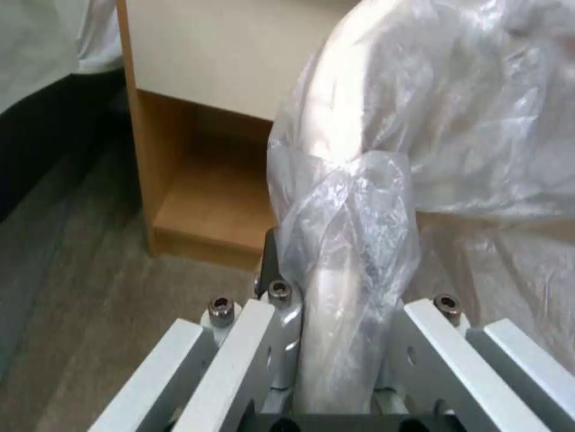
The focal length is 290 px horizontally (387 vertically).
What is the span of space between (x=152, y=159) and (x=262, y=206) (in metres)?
0.24

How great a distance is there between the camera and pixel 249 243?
23.53 inches

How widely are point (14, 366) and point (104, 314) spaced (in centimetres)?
12.7

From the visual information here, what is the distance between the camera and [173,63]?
413mm

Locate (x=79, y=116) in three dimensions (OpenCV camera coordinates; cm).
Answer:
(-32.7, -11.8, 45.7)

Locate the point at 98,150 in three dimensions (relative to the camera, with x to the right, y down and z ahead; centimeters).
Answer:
(-49.2, -13.0, 75.7)

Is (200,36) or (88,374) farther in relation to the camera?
(88,374)

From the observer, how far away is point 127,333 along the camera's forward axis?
0.51 metres

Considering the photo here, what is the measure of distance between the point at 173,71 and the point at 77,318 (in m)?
0.37

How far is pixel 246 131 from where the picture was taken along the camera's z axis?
81.9 centimetres

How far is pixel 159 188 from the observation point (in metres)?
0.59

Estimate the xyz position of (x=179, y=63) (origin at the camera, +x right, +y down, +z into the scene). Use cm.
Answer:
(-15.2, -16.2, 41.3)

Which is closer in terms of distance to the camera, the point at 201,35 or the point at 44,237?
the point at 201,35

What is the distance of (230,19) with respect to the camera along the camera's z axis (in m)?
0.38

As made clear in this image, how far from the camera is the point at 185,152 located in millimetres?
719

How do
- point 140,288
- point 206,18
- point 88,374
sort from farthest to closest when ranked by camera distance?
point 140,288 → point 88,374 → point 206,18

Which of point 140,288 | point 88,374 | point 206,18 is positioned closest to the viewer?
point 206,18

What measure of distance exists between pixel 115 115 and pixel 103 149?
79 mm

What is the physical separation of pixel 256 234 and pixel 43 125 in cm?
36.7

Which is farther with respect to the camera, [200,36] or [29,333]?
[29,333]

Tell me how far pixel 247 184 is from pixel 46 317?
0.43m

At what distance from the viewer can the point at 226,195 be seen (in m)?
0.67

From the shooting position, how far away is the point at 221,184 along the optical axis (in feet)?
2.28
